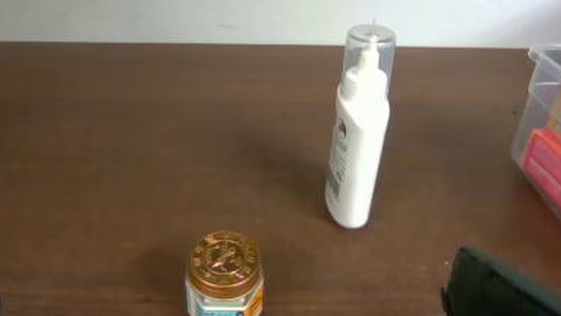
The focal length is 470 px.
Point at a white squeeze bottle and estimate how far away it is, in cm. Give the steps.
Pixel: (363, 111)
Edge pixels: (334, 128), (385, 134)
Span in the image = sqrt((385 - 334)^2 + (134 - 128)^2) = 51 px
True span ≈ 3.3 cm
Distance = focal length * true span / span in the image = 470 * 3.3 / 51 = 30.4 cm
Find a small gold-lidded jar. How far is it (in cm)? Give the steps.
Pixel: (223, 267)
Edge pixels: (187, 285), (263, 285)
Span in the image = 263 - 187 = 76 px
True span ≈ 4.2 cm
Distance = focal length * true span / span in the image = 470 * 4.2 / 76 = 26.0 cm
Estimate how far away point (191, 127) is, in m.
0.46
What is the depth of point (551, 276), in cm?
30.8
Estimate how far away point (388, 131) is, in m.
0.45
